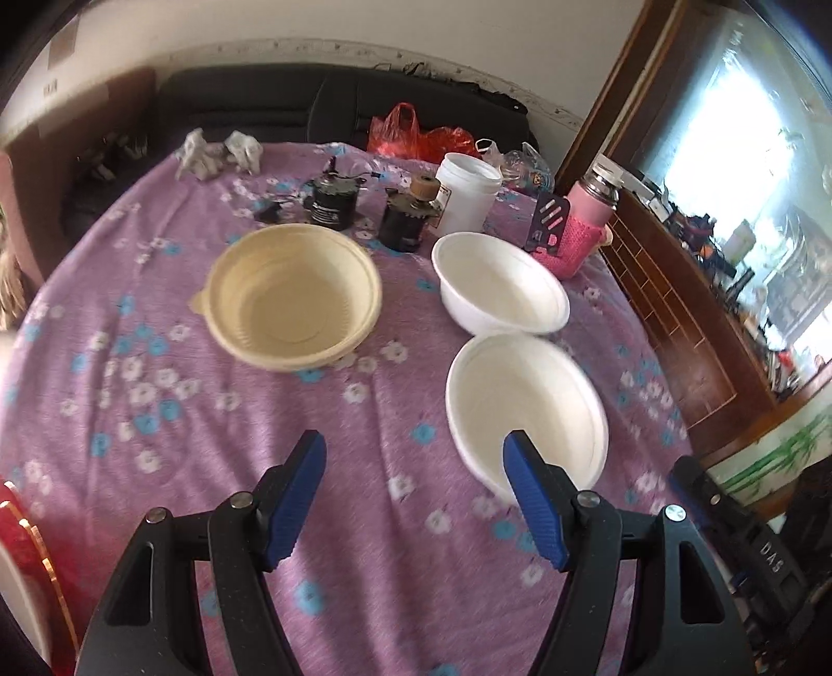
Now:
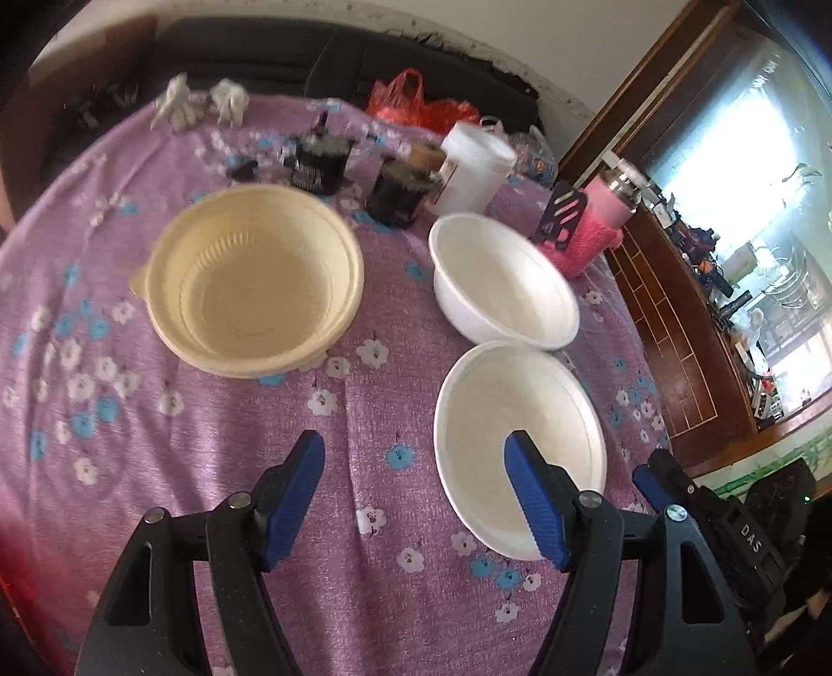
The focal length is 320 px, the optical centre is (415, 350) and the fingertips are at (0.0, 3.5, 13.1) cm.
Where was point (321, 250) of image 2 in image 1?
[345, 273]
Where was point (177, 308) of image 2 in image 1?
[232, 323]
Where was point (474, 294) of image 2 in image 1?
[474, 296]
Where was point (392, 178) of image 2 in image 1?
[397, 208]
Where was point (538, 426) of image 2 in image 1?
[544, 404]
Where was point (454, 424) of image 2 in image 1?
[465, 405]
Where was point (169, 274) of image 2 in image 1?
[223, 296]
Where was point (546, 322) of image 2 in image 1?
[540, 313]
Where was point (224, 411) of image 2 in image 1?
[275, 403]
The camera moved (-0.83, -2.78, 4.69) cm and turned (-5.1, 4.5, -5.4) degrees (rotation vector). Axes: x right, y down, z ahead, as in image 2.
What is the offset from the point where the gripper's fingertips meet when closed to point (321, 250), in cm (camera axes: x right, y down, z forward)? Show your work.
Match in image 1: (345, 273)
Lens distortion: too large to triangulate
Depth by eye ≈ 22.3 cm
Right of the camera ≈ -7.0 cm
Down from the camera ≈ -7.4 cm
From the fingertips = (right, down, depth) − fingertips = (-7.0, -7.4, 22.3) − (0.0, 3.5, 13.1) = (-7.0, -10.9, 9.2) cm
Is that point where the fingertips would close? no
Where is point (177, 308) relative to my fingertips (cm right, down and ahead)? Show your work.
Match in image 1: (232, 323)
Lens distortion: too large to triangulate
Depth by eye ≈ 16.4 cm
Right of the camera ≈ -15.4 cm
Down from the camera ≈ -2.7 cm
From the fingertips = (right, down, depth) − fingertips = (-15.4, -2.7, 16.4) − (0.0, 3.5, 13.1) = (-15.4, -6.2, 3.3) cm
Is that point where the fingertips would close? no
